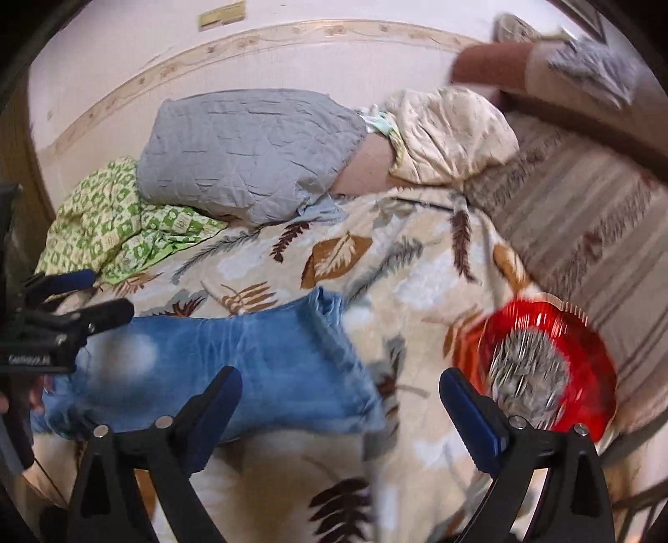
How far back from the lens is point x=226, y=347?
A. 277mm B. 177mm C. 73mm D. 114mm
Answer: A
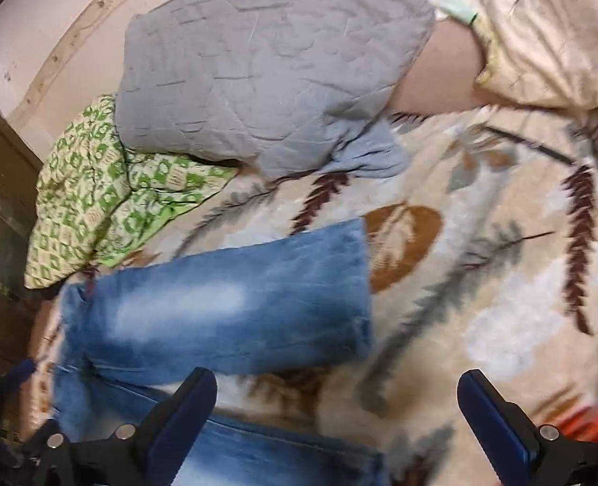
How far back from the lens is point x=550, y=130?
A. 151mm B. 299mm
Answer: B
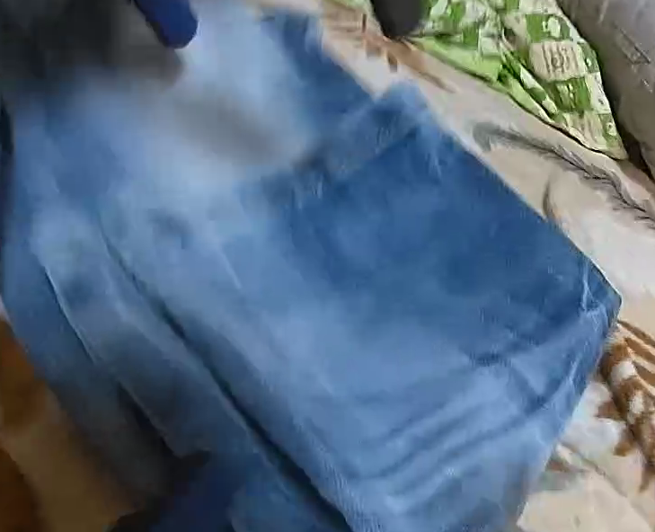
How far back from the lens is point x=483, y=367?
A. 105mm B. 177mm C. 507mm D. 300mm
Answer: B
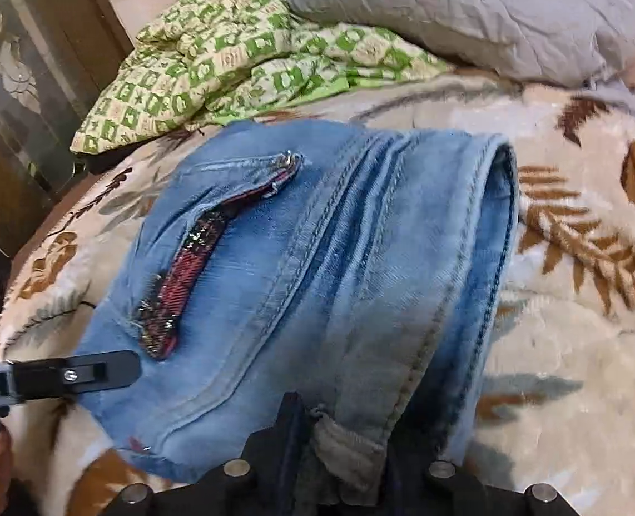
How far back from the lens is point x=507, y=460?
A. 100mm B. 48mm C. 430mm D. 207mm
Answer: A
